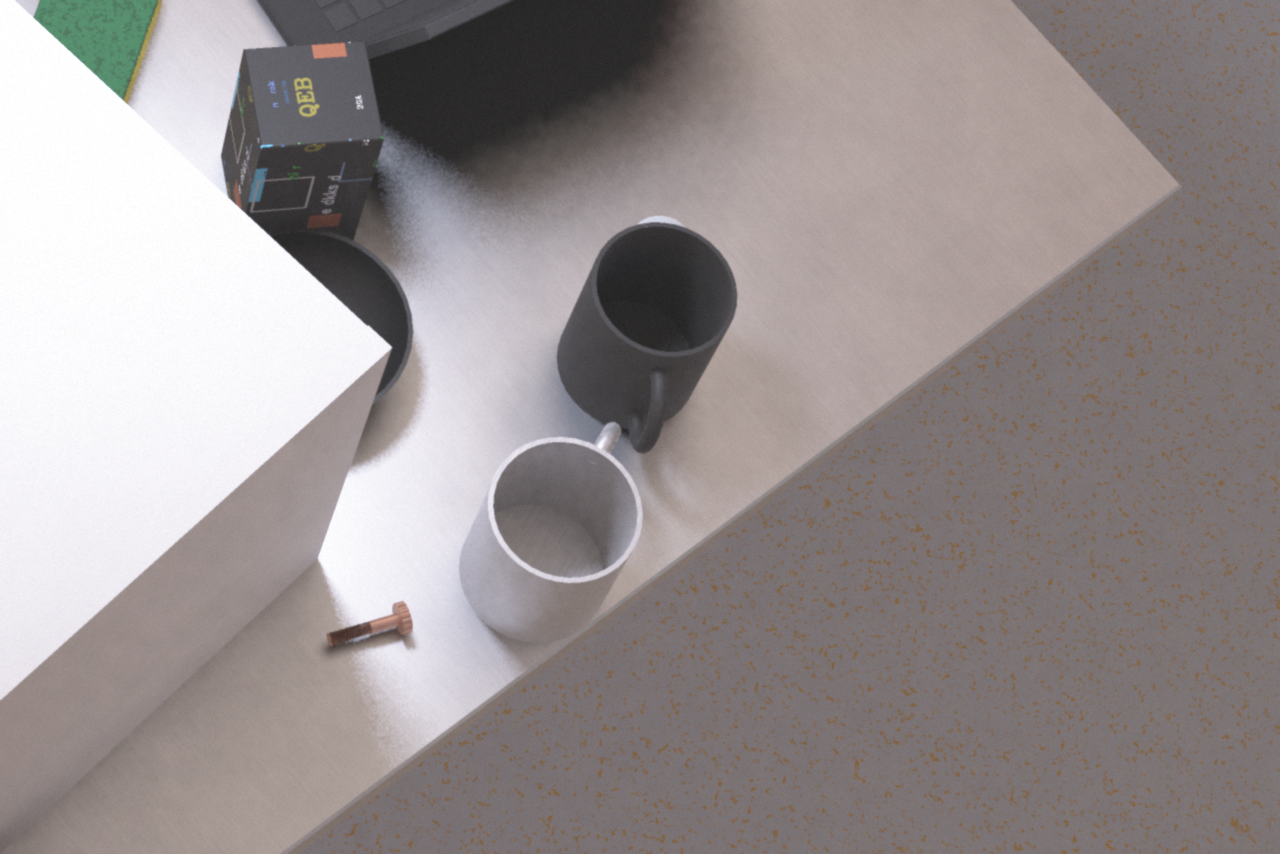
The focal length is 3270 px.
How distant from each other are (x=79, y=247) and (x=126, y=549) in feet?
0.543

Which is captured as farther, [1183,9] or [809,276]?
[1183,9]

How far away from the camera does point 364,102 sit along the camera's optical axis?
74.99 inches

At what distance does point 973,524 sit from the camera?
3.066m

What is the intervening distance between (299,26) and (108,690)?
515mm

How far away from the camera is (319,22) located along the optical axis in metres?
2.058

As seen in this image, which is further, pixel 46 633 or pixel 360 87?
pixel 360 87

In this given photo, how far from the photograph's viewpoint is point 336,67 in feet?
6.267

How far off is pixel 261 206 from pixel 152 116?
12.2cm

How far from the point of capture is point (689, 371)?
194.1 centimetres

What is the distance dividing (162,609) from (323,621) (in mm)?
232

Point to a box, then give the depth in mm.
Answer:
(303, 137), 1887 mm

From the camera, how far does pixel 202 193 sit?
1.679 m

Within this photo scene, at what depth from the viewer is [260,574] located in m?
1.822

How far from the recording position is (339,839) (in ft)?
9.210

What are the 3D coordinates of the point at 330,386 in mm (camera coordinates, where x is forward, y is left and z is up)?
(1650, 156, 20)

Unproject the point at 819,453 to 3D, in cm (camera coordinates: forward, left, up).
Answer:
(202.5, -11.1, -1.6)
